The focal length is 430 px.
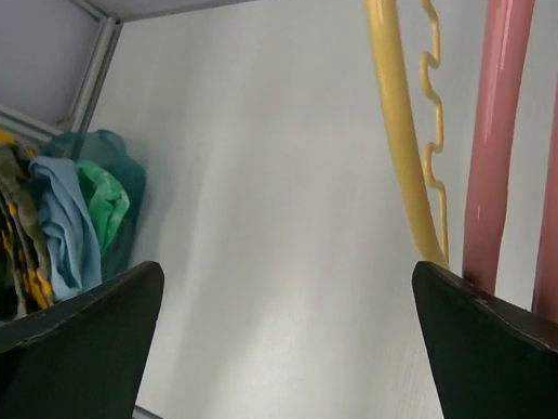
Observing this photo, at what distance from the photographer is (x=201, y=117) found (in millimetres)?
744

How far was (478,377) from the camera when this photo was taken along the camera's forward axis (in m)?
0.10

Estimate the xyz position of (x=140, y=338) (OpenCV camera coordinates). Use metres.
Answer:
(-0.042, 0.039, 0.128)

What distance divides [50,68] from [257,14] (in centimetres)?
46.9

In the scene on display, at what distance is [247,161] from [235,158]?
0.082 feet

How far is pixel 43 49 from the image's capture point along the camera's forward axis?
2.895 ft

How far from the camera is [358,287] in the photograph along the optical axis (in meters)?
0.52

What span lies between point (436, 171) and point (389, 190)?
0.199ft

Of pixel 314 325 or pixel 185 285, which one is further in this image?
pixel 185 285

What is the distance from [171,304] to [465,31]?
0.57 m

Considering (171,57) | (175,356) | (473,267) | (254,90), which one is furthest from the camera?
(171,57)

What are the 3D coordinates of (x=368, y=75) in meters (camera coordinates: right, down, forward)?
(0.127, -0.191, 0.598)

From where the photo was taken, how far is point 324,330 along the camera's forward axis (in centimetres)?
52.8

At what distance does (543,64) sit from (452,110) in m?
0.11

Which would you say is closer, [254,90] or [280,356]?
[280,356]

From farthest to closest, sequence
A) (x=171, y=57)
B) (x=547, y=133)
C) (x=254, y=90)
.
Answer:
(x=171, y=57), (x=254, y=90), (x=547, y=133)

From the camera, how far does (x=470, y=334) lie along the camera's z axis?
10.2cm

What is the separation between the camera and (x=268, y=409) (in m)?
0.54

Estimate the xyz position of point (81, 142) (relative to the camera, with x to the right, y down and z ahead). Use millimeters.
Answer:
(-359, -122, 783)

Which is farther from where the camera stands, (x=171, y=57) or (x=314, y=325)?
(x=171, y=57)

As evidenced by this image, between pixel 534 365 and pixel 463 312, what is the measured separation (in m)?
0.03

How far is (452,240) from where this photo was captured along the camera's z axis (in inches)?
18.92

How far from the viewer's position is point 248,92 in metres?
0.70
